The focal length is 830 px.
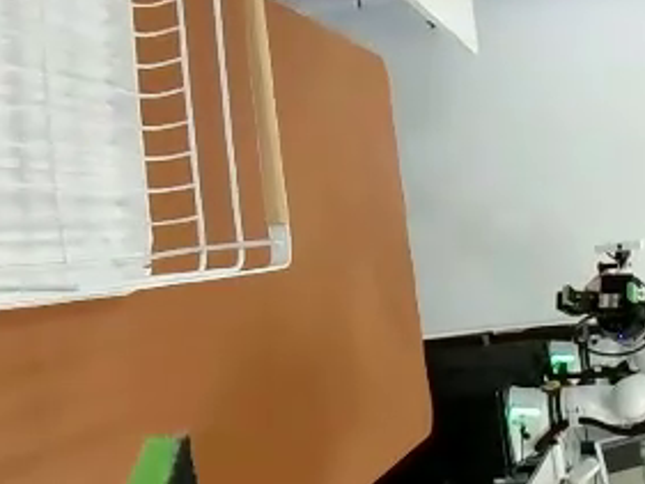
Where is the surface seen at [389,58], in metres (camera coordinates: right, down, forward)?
(0.159, -0.452, 2.012)

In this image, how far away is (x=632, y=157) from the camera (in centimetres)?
181.8

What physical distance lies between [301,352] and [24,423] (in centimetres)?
41.6

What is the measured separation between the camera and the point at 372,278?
1111 mm

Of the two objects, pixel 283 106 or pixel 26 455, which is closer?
pixel 26 455

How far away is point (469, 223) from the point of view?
6.357 ft

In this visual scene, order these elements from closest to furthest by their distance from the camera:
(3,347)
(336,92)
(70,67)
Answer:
(3,347)
(70,67)
(336,92)

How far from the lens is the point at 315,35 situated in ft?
3.38

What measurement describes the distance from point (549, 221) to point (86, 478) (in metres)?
1.52

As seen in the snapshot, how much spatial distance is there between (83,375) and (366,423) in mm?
518

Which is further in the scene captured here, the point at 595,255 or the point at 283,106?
the point at 595,255

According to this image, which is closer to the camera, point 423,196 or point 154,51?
point 154,51

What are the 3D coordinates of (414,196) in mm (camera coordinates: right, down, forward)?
(219, -110, 1984)

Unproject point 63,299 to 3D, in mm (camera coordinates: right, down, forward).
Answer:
(-174, 38, 540)

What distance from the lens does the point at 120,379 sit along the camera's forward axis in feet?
1.97

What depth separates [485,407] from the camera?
6.839 feet

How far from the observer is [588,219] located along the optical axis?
1850mm

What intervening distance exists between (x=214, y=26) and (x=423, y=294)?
1264 mm

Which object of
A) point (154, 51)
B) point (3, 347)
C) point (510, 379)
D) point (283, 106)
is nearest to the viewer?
point (3, 347)

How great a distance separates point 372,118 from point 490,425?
3.819 feet

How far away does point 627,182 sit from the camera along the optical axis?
71.70 inches

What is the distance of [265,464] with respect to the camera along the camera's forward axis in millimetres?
778

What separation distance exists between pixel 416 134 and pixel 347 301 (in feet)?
3.43
